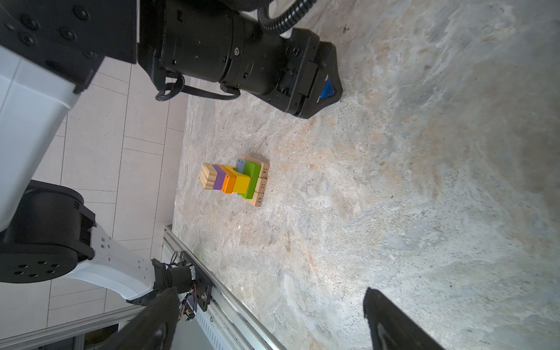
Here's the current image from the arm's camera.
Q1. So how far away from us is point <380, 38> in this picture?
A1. about 22.8 cm

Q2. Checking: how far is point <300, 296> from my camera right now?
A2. about 28.4 cm

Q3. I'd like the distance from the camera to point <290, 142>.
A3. about 32.1 cm

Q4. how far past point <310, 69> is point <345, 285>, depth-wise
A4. about 5.4 cm

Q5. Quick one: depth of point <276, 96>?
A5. about 20.2 cm

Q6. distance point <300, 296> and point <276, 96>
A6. about 25.1 cm

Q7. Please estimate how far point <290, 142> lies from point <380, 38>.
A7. about 16.3 cm

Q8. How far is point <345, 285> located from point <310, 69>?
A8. about 22.6 cm

